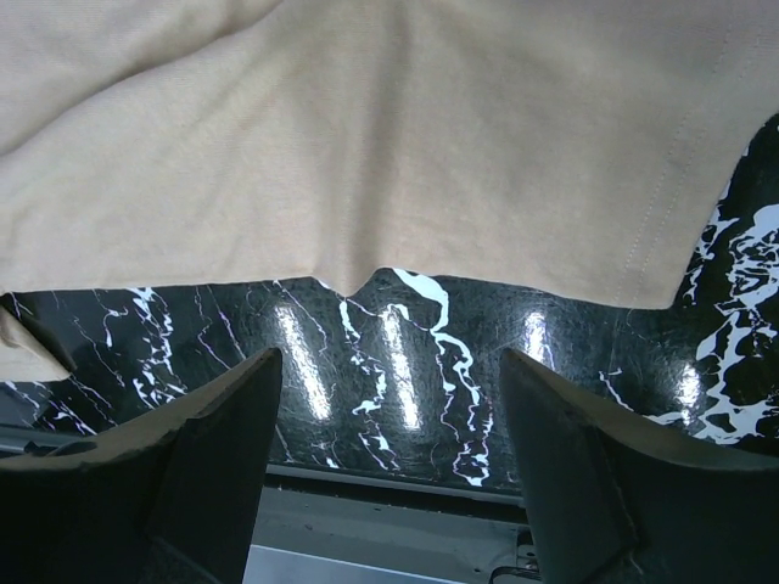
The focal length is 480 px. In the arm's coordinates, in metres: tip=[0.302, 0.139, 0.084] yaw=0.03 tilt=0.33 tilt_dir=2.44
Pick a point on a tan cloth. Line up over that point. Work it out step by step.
Tan cloth: pixel (548, 145)
Spot straight below the gripper: (432, 238)
Error right in the picture ≈ 0.041 m
Error up in the picture ≈ 0.046 m
Picture right, in the arm's axes = (cos(yaw), sin(yaw)) = (cos(0.03), sin(0.03)) = (1.000, 0.030)
Picture up, in the arm's axes = (-sin(yaw), cos(yaw)) = (-0.030, 1.000)
Move = error right * picture right + error up * picture up = 0.041 * (1.000, 0.030) + 0.046 * (-0.030, 1.000) = (0.040, 0.047) m
Goal = tip + move = (0.302, 0.139) + (0.040, 0.047) = (0.342, 0.186) m
Length of the move = sqrt(0.040^2 + 0.047^2) = 0.062 m
Already lined up (within 0.02 m)? 0.062 >= 0.02, so no
